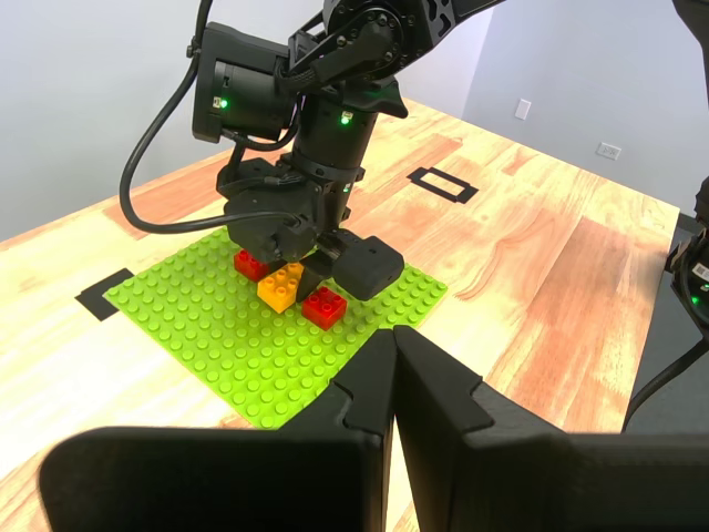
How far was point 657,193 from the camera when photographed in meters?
2.345

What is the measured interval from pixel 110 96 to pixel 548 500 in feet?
3.885

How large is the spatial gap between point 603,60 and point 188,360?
2564 mm

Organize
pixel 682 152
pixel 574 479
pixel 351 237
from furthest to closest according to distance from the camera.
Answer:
pixel 682 152
pixel 351 237
pixel 574 479

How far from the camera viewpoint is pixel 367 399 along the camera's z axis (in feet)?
0.217

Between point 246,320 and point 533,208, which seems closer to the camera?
point 246,320

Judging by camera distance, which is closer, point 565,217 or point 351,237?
point 351,237

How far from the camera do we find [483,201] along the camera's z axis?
2.113ft

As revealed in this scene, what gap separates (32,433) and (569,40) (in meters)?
2.683

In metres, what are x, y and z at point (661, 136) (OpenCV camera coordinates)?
(1.591, -0.656, 2.208)

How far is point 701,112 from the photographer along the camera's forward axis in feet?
6.781

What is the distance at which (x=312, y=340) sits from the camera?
0.414 m

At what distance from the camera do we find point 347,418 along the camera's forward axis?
0.060 metres

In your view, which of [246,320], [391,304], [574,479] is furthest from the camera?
[391,304]

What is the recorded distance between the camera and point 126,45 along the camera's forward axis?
3.180 ft

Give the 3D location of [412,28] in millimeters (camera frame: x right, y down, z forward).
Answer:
(39, -150, 275)

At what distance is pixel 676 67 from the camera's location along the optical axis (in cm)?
203.7

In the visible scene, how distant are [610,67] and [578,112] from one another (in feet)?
0.852

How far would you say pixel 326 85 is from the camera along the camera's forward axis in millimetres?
295

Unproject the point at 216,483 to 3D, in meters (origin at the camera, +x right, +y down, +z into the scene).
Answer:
(-0.011, 0.018, 0.035)

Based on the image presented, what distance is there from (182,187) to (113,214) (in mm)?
93

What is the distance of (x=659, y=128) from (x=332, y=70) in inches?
100.29
